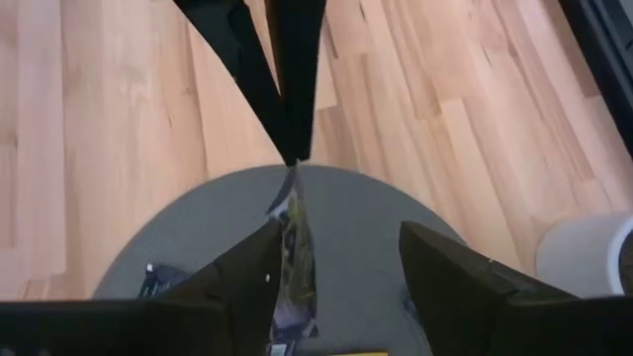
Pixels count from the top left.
Q: how much deeper in the frame is the point at (112,213) than the point at (556,263)
Answer in a sentence.
A: From the viewpoint, the point at (112,213) is farther than the point at (556,263) by approximately 1.8 in.
Q: Could you estimate how far the point at (425,219) is from the camera? Answer in a sentence.
A: The distance between the lens and the point at (425,219) is 11.2 in.
Q: Tell me how far into the scene the point at (185,248) sits, measured from the camera. Answer in a sentence.
A: The distance from the camera to the point at (185,248) is 11.2 in.
Q: Estimate depth: the point at (271,174). Answer in a sentence.
A: The camera sees the point at (271,174) at a depth of 11.7 in.
Q: Taking the point at (406,253) as the closer one, how much farther is the point at (606,46)? Answer in a sentence.
A: In this image, the point at (606,46) is behind the point at (406,253) by roughly 7.9 in.
Q: If you stretched a string from the point at (271,174) straight to the point at (606,46), how long would it be? Answer in a sentence.
A: From the point at (271,174) to the point at (606,46) it is 13.4 in.
